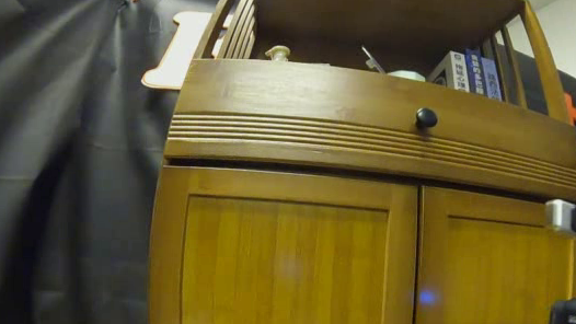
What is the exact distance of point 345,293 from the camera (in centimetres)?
30.9

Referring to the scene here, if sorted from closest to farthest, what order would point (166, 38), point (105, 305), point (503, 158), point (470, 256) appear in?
1. point (470, 256)
2. point (503, 158)
3. point (105, 305)
4. point (166, 38)

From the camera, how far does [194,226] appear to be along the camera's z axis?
0.323m

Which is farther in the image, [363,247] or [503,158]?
[503,158]

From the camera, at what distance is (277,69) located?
15.70 inches

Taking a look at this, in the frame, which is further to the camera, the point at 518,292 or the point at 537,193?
the point at 537,193

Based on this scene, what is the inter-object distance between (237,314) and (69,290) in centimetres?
53.0

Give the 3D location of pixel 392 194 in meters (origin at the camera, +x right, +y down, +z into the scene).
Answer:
(0.107, 0.036, 0.347)

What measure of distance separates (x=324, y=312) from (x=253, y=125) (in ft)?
0.739

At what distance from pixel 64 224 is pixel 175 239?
0.486 meters

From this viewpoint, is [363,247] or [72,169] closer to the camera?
[363,247]

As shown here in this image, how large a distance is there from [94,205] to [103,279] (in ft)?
0.601

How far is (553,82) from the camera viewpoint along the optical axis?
457mm

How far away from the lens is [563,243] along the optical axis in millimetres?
339

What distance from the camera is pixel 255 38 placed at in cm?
82.3

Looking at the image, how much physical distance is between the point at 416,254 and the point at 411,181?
8.9 centimetres

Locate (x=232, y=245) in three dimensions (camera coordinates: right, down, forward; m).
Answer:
(-0.054, 0.087, 0.320)

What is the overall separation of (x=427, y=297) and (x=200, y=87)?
356 millimetres

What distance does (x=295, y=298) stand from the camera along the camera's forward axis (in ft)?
1.003

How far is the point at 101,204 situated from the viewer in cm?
70.1

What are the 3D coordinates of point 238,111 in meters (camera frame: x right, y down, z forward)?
(-0.054, -0.063, 0.372)

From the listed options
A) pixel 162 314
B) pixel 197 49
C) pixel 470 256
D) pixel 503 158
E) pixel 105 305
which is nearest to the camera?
pixel 162 314

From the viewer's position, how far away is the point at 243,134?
36.0cm
